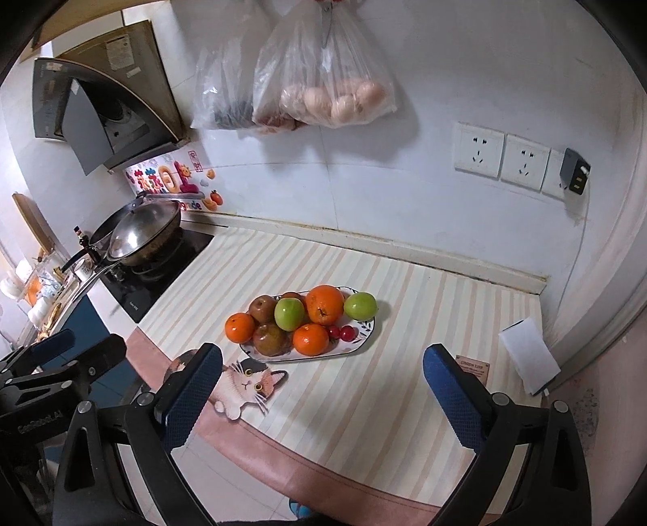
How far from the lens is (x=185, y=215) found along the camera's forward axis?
945 mm

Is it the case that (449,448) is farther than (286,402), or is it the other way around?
(286,402)

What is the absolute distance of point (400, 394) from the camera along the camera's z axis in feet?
1.25

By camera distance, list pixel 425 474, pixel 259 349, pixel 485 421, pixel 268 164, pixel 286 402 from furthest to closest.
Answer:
pixel 268 164 → pixel 259 349 → pixel 286 402 → pixel 425 474 → pixel 485 421

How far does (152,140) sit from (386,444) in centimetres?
94.0

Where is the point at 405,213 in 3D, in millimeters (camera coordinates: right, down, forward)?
(180, -133, 508)

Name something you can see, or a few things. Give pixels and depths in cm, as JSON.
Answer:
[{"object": "patterned plate", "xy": [366, 330], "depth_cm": 46.0}]

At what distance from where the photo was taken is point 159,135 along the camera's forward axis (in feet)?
1.70

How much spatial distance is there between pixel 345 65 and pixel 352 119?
0.09 m

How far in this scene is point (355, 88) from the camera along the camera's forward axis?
0.29m

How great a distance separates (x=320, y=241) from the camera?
684 mm

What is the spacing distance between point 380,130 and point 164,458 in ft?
1.63

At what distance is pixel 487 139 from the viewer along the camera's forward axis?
30.3 centimetres

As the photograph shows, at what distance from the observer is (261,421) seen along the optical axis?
383 mm

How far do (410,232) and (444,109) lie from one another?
0.29 metres

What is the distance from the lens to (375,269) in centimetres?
58.6

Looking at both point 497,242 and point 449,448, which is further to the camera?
point 497,242

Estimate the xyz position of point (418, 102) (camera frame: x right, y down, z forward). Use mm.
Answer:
(160, -288, 321)
